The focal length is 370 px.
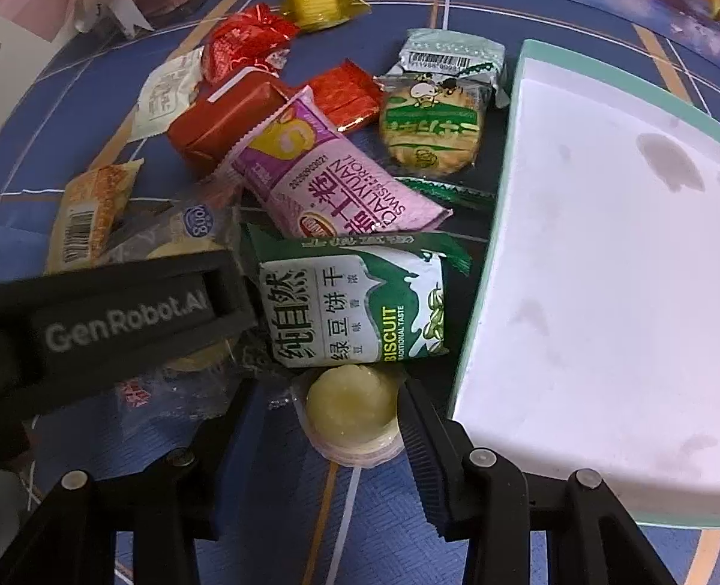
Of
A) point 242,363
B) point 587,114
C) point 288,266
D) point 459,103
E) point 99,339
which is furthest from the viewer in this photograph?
point 587,114

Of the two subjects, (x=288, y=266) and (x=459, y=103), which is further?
(x=459, y=103)

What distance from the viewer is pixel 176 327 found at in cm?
6.2

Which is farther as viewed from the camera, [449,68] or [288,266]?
[449,68]

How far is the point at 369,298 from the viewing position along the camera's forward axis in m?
0.118

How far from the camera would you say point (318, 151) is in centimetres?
14.6

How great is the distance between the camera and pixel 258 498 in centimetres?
13.7

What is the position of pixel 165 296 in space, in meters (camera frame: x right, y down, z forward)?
(-0.036, 0.001, 0.062)

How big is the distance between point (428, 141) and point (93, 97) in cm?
36.0

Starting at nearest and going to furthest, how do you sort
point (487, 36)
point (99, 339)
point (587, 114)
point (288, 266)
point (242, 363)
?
point (99, 339) < point (288, 266) < point (242, 363) < point (587, 114) < point (487, 36)

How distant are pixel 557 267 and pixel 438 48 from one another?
0.137 metres

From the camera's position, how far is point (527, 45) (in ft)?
0.545

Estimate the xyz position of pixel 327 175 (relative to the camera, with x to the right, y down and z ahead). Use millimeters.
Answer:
(-13, -48, 144)

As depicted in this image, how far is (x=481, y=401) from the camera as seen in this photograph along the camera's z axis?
138mm

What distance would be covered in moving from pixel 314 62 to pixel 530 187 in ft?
0.558

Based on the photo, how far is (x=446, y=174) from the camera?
0.164 meters

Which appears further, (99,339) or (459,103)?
(459,103)

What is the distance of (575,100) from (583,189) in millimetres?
73

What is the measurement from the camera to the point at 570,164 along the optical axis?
16.8 cm

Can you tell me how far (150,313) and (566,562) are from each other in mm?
95

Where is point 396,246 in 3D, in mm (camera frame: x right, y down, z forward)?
(12, -15, 119)

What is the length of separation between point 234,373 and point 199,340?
0.074m

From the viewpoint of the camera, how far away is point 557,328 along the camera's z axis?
143mm
